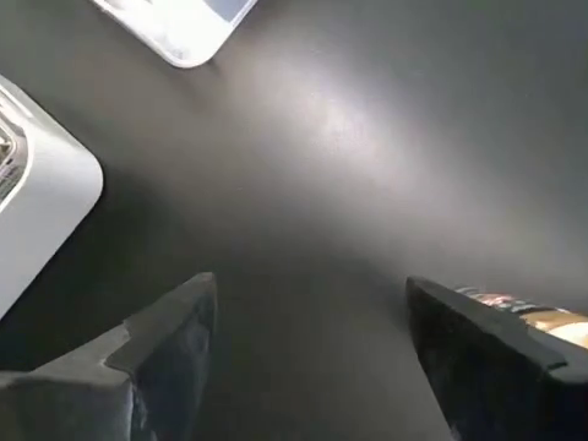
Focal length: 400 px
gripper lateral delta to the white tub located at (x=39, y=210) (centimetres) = left: 13.6
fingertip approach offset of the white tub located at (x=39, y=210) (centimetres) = 10.4
